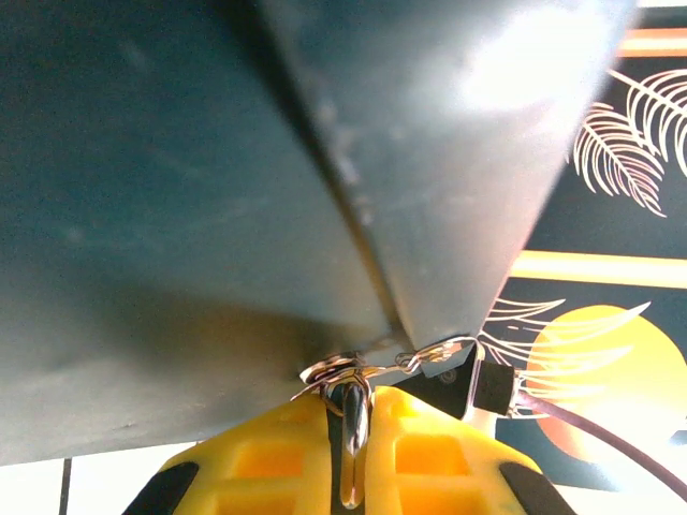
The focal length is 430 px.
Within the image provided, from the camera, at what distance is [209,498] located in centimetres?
5.6

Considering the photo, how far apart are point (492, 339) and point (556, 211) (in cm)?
22.1

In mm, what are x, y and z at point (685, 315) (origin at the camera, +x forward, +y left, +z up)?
(615, -503, -82)

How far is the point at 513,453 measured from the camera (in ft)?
0.22

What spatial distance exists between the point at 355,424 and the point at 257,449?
0.02m

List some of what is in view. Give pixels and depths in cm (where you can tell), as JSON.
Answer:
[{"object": "padlock", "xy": [353, 428], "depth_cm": 7.2}, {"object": "thin wire ring", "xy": [429, 352]}, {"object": "box", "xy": [215, 215]}]

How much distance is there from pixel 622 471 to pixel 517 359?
0.21 meters

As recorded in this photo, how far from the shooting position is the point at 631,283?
0.63 meters

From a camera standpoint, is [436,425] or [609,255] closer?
[436,425]

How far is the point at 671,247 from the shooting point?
0.62 m

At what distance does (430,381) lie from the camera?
204 millimetres

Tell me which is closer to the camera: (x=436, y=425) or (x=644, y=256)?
(x=436, y=425)

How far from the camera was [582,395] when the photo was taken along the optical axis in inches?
24.87

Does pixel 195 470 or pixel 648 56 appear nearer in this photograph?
pixel 195 470

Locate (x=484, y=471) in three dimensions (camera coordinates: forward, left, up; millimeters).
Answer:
(61, -21, -31)

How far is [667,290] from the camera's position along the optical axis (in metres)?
0.62

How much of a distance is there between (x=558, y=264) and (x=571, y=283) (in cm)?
3.5

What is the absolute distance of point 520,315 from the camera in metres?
0.65
